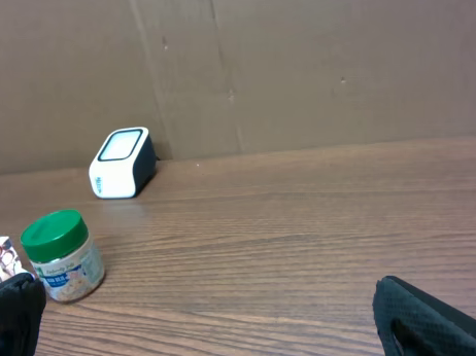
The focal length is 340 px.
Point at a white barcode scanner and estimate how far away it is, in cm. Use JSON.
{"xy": [121, 172], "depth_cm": 56.1}
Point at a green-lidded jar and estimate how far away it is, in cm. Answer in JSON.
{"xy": [64, 254], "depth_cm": 34.9}
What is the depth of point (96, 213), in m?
0.552
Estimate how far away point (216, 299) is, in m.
0.334
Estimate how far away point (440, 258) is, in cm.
32.2
